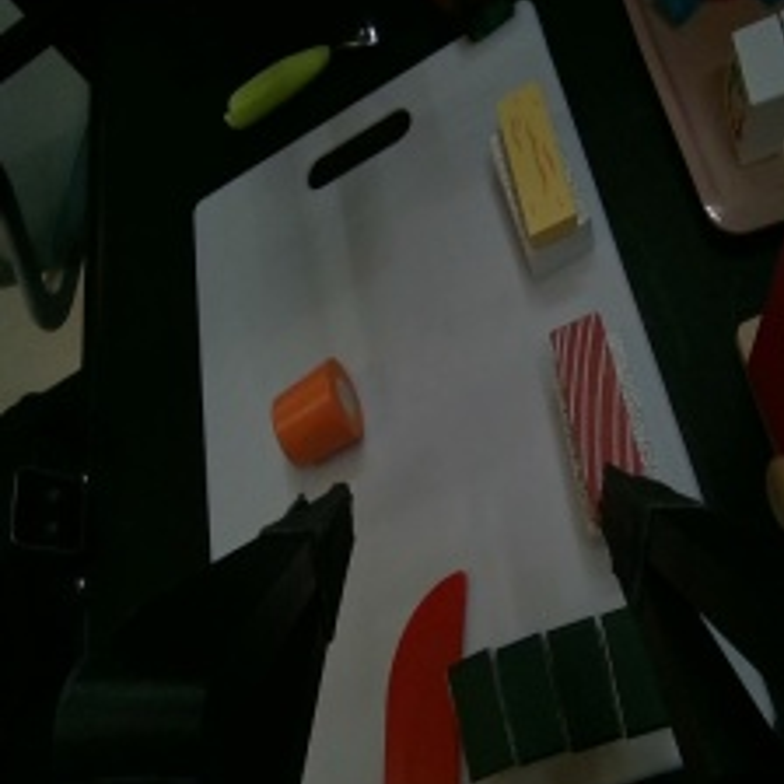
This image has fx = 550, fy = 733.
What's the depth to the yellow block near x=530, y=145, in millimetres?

I'd estimate 291 mm.

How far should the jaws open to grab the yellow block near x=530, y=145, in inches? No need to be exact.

Roughly 1 in.

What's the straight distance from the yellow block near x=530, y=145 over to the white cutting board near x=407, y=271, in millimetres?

Somewhere around 89 mm.

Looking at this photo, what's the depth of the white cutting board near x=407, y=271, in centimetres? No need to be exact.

About 33 cm.

